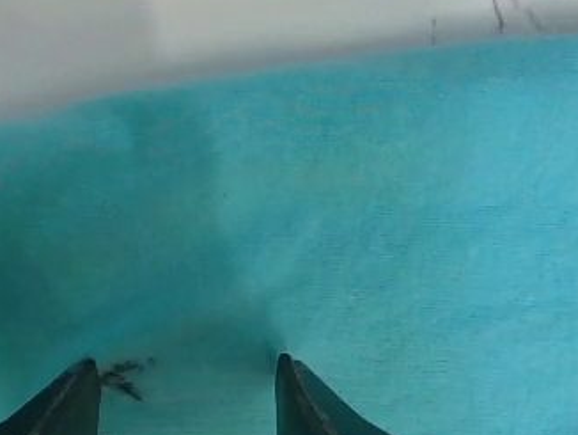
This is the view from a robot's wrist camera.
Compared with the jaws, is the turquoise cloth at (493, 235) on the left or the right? right
